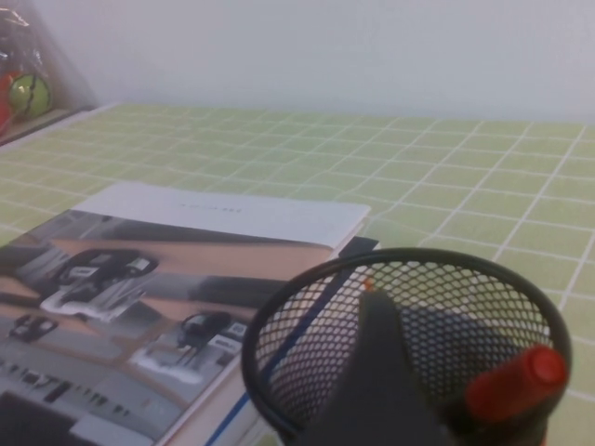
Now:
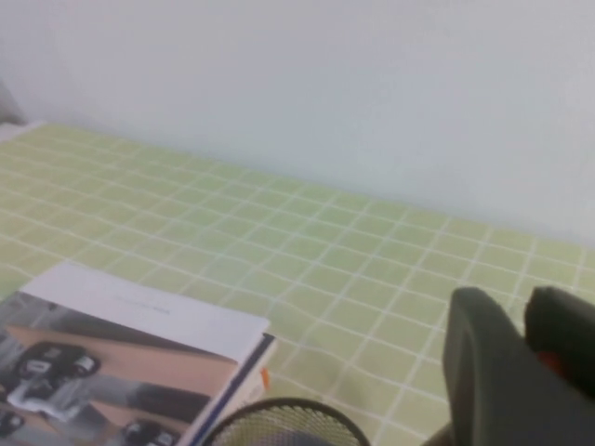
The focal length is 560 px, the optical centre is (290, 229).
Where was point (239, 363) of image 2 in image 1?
[334, 250]
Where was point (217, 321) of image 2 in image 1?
[301, 213]
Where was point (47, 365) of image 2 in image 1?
[94, 270]
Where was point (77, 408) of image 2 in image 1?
[125, 306]
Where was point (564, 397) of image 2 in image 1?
out of view
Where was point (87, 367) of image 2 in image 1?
[141, 268]
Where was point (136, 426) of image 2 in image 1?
[198, 319]
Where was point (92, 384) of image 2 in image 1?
[146, 282]
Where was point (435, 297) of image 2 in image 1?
[587, 200]
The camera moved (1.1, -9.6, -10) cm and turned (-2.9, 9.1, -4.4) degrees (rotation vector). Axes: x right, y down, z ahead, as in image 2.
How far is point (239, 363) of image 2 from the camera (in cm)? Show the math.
Same point in image 1: (334, 250)
Lens distortion: small
Corrected for the turn = (334, 250) rotated by (2.9, -9.1, 4.4) degrees = (244, 222)
Disparity in y = 222 - 363 = -141 px
Pixels from centre = 222 - 229 = -7 px
Depth = (focal length · move down - pixels from centre · move ahead) / disparity = (560 · (-9.6) - (-7) · (-10)) / (-141) = (-5376 - 70) / (-141) = -5446 / (-141) = 38.6 cm
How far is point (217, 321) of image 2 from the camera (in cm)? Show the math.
Same point in image 1: (301, 213)
Lens distortion: small
Corrected for the turn = (301, 213) rotated by (2.9, -9.1, 4.4) degrees = (214, 182)
Disparity in y = 182 - 321 = -139 px
Pixels from centre = 182 - 229 = -47 px
Depth = (focal length · move down - pixels from centre · move ahead) / disparity = (560 · (-9.6) - (-47) · (-10)) / (-139) = (-5376 - 470) / (-139) = -5846 / (-139) = 42.1 cm
